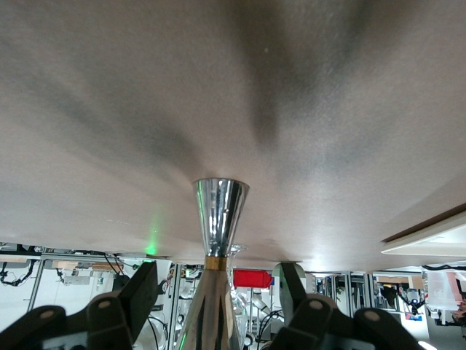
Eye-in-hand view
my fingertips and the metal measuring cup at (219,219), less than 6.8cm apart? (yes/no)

yes

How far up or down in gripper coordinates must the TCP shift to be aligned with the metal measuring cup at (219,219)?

up by 3.3cm

